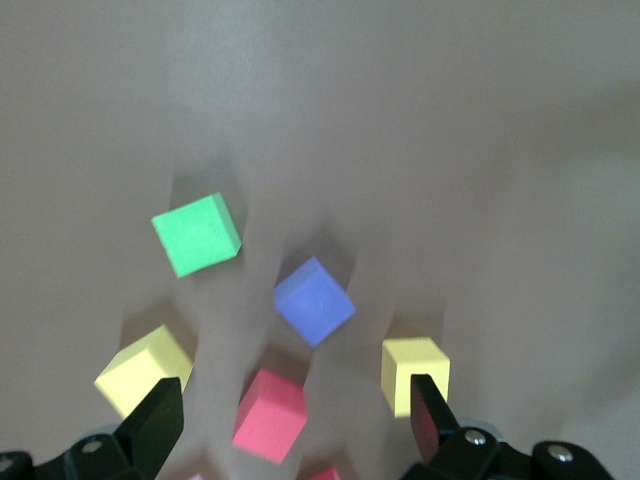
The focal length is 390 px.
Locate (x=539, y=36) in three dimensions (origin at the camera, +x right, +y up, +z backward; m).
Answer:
(0.242, 0.229, -0.427)

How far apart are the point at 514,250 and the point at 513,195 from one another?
0.068m

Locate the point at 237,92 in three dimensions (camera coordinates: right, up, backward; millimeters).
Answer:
(-88, 155, -401)

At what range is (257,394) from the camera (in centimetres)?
40.9

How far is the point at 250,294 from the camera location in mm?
442

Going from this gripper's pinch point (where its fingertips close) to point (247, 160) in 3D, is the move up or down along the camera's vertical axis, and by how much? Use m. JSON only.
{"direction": "up", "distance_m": 0.147}

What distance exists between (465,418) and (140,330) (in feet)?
1.391

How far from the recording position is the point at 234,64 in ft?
1.297

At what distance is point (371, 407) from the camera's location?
1.603ft

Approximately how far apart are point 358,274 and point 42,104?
373 millimetres

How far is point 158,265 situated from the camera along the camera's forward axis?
424mm

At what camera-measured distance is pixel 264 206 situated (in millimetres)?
426

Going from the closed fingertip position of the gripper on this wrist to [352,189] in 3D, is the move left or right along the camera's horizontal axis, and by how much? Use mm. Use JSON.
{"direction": "right", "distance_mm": 45}

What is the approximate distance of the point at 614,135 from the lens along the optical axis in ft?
1.505

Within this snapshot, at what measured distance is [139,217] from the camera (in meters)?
0.412

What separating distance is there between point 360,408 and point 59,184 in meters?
0.429

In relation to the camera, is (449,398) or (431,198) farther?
(449,398)

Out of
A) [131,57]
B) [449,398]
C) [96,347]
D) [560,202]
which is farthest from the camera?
[449,398]

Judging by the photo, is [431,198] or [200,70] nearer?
[200,70]

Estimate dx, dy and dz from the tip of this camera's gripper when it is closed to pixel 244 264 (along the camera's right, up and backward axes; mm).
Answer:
(-76, 34, -271)

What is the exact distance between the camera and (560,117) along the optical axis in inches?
17.59

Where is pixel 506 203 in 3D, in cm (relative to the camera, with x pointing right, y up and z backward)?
(21.9, 4.6, -45.9)

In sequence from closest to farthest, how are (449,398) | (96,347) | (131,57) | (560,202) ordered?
1. (131,57)
2. (96,347)
3. (560,202)
4. (449,398)

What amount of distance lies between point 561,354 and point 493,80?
362mm

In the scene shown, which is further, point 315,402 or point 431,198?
point 315,402

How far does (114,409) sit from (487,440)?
473mm

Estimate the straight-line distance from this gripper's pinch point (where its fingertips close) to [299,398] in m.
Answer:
0.307
